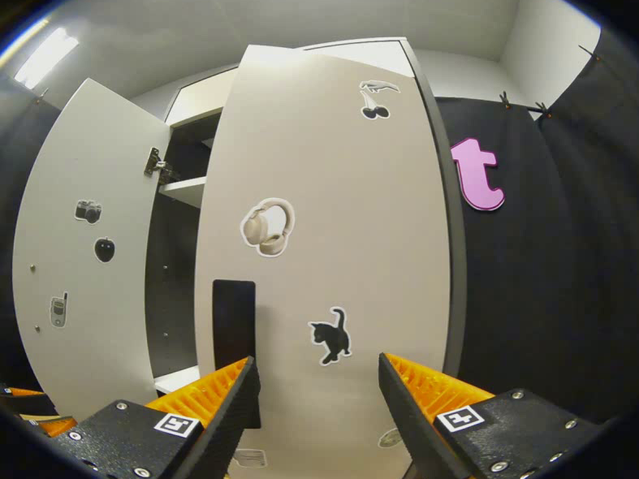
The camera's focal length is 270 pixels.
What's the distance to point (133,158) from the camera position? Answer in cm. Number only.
40.4

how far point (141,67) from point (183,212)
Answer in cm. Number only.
207.0

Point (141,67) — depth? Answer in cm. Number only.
130.3

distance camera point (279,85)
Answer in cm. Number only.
26.6

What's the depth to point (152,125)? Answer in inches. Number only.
17.1

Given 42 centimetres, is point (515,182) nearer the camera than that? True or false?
false

